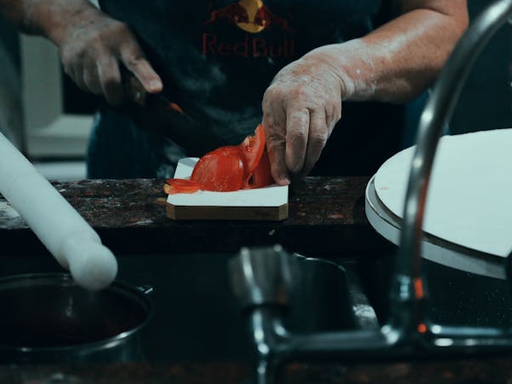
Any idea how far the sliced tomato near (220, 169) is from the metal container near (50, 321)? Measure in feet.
Around 1.0 feet, point to point.
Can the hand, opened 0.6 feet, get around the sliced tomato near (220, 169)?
Yep.
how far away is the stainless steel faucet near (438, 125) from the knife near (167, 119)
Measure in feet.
The distance is about 3.0 feet.
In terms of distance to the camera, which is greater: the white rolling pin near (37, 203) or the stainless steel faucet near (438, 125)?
The white rolling pin is further away.
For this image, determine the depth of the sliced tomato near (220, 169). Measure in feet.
The sliced tomato near (220, 169) sits about 5.3 feet away.
